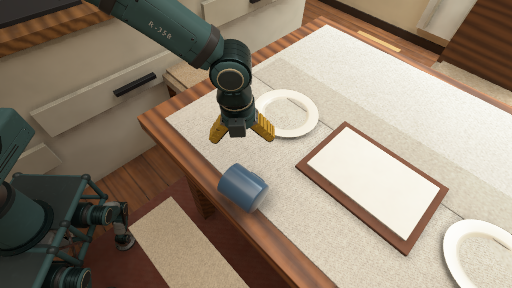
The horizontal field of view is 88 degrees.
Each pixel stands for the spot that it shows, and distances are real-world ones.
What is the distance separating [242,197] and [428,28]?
2.630 meters

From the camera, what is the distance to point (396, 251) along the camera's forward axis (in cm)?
62.6

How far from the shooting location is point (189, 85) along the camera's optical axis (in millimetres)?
1354

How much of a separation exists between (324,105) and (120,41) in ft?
3.114

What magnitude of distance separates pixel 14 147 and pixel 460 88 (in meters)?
1.438

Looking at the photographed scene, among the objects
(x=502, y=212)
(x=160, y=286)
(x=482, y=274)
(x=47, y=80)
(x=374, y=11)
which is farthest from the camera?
(x=374, y=11)

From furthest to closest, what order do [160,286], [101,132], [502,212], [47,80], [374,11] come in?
1. [374,11]
2. [101,132]
3. [160,286]
4. [47,80]
5. [502,212]

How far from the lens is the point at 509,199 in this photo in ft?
2.345

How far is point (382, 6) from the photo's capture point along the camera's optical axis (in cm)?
263.5

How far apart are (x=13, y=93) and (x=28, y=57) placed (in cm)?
15.8

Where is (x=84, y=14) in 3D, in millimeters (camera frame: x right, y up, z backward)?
(-659, 498, -1021)

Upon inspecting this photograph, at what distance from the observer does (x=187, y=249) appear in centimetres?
60.5

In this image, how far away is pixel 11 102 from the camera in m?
1.034

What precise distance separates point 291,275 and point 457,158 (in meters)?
0.616

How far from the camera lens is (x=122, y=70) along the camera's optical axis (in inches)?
50.38

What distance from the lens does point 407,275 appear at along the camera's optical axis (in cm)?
59.5

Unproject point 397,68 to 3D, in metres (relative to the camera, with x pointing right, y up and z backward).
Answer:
(0.563, 0.300, -1.056)

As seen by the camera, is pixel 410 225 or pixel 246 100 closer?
pixel 246 100

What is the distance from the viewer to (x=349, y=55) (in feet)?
3.605

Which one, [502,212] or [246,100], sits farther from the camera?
[502,212]

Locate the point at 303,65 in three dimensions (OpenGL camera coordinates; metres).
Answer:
(0.187, 0.310, -1.048)

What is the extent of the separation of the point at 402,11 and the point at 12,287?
3231mm

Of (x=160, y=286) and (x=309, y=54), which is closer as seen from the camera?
(x=309, y=54)
